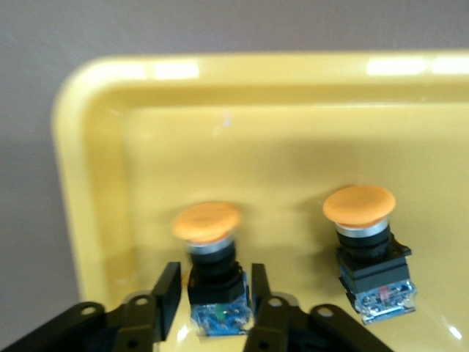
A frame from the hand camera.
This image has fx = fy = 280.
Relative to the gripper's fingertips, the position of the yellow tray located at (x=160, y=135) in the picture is higher.
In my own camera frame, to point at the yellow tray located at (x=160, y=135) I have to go up.
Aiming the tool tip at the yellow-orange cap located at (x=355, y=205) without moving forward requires 0.077 metres right and 0.044 metres up.
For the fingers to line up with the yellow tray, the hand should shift 0.035 metres left.
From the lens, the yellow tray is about 0.172 metres away.
